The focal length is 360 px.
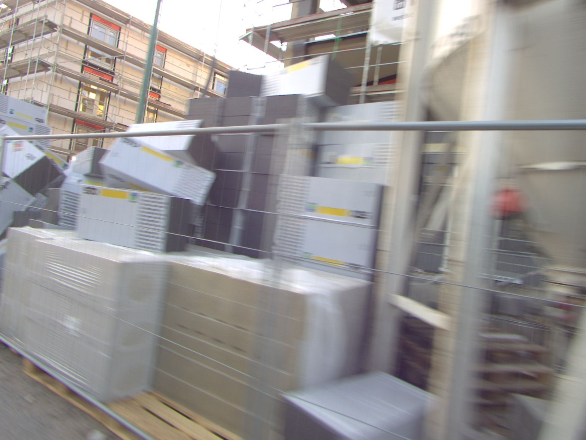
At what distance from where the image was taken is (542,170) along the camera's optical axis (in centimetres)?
236

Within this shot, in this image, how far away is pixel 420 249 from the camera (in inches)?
136

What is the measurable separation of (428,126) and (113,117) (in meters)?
23.7

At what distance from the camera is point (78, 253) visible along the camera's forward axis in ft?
9.07

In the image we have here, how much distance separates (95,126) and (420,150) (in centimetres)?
2220

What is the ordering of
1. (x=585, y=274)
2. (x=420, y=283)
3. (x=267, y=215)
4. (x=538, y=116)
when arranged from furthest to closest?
(x=420, y=283), (x=267, y=215), (x=585, y=274), (x=538, y=116)

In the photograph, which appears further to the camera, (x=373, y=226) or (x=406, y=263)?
(x=373, y=226)

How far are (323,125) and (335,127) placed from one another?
0.08m

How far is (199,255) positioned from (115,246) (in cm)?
75

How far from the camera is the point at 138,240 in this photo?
3.24 m

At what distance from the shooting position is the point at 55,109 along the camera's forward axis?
61.7 ft

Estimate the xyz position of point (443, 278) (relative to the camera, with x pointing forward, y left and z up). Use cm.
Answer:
(724, -304, -114)

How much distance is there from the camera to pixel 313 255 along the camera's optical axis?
353cm

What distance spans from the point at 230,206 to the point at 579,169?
3.09 meters

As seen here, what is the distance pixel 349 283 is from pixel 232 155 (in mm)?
1984

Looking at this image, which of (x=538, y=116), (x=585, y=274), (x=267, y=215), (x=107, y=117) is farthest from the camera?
(x=107, y=117)

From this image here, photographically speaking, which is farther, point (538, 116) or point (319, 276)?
point (319, 276)

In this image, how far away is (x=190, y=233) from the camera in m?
3.58

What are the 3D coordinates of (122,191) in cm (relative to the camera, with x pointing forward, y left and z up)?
(380, 179, 29)

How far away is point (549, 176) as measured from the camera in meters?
2.45

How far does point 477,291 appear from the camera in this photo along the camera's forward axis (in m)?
2.06

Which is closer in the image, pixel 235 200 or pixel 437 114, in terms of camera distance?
pixel 437 114

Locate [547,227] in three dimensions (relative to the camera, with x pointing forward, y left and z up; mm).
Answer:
(2630, -1863, -56)
